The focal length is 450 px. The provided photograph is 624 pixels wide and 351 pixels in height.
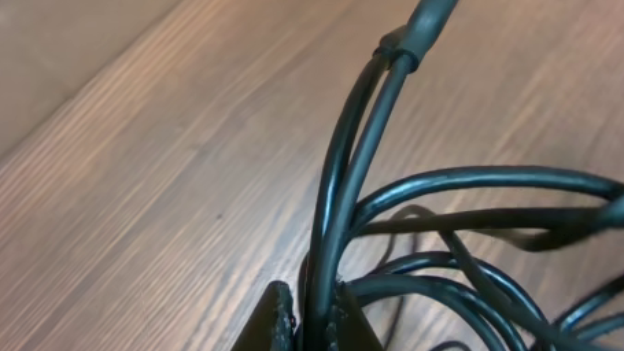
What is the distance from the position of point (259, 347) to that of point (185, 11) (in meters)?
0.502

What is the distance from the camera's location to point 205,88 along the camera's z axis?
454 millimetres

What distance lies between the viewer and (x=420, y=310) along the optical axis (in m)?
0.352

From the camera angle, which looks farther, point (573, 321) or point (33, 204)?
point (33, 204)

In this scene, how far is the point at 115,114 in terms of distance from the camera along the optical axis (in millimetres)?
450

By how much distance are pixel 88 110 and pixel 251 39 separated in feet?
0.604

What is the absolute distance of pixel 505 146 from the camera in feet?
1.319

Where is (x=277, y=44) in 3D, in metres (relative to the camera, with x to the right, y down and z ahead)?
(-0.037, -0.140, 0.471)

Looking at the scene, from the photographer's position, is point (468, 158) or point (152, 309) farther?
point (468, 158)

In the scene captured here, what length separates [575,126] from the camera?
40.4 centimetres

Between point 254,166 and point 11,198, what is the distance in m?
0.231

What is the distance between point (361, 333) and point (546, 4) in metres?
0.509

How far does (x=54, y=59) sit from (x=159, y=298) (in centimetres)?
25.4

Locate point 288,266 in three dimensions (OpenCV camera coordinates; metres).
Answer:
(-0.019, 0.075, 0.374)

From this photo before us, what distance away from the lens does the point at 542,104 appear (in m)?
0.416

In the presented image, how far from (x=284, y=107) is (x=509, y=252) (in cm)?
24.0

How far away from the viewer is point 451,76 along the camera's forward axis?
0.437 meters

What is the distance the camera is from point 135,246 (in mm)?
392

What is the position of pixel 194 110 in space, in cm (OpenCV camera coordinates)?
(-11.8, -6.6, 44.5)

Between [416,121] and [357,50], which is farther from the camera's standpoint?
[357,50]

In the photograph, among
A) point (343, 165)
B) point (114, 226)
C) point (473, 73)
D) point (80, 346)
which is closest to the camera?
point (343, 165)

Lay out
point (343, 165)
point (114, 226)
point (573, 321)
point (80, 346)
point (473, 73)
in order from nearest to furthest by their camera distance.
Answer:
1. point (343, 165)
2. point (573, 321)
3. point (80, 346)
4. point (114, 226)
5. point (473, 73)

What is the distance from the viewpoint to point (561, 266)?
356 millimetres
